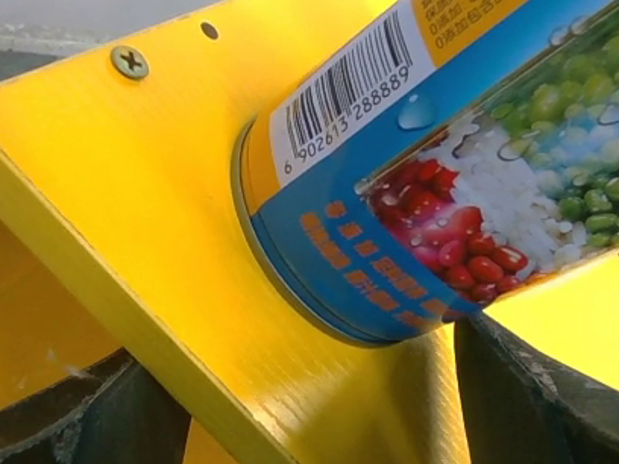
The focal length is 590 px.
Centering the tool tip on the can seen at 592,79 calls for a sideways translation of 3.8 cm to the right.
